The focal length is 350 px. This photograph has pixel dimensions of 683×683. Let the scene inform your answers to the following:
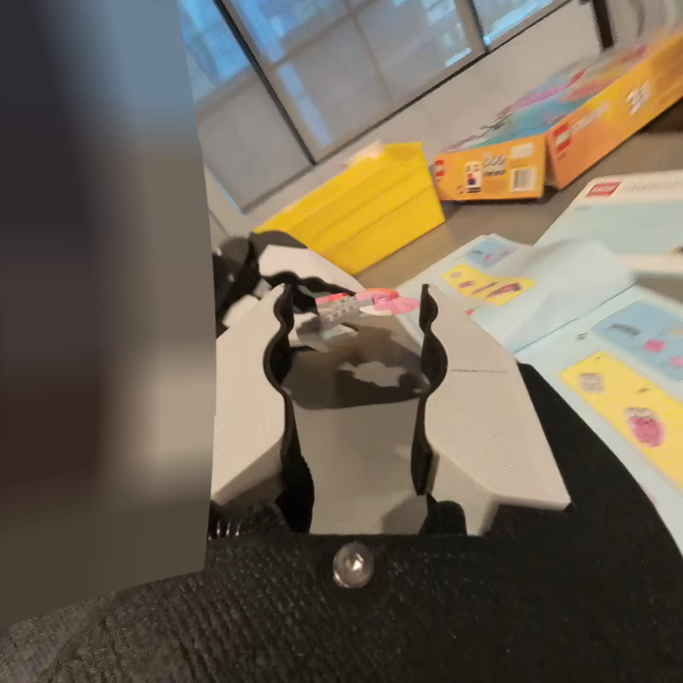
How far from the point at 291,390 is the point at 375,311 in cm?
18.5

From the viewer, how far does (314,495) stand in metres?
0.23

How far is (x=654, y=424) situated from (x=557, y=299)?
0.284 feet

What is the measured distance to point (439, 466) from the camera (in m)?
0.07

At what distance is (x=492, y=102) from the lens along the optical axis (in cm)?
259.4

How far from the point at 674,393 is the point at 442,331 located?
5.09 inches

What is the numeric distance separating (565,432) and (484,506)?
0.03 metres

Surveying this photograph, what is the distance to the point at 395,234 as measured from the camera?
0.45 m

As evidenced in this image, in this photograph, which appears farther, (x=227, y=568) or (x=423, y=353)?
(x=423, y=353)

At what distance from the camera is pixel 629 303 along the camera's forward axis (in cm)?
19.7

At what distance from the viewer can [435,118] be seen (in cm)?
261.7

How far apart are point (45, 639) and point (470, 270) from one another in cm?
33.0

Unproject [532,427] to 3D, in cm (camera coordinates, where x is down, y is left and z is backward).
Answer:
(1.8, -4.1, -7.5)

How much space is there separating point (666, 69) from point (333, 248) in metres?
0.39

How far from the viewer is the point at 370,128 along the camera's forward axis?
264.8cm

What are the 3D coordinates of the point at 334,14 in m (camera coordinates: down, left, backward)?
(-2.285, 0.045, -2.331)

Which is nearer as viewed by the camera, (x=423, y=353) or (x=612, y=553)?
(x=612, y=553)

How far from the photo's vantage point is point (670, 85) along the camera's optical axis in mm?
335

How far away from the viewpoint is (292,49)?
240.4 cm

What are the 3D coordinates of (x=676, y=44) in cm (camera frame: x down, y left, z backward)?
(-29.8, -33.7, -32.0)
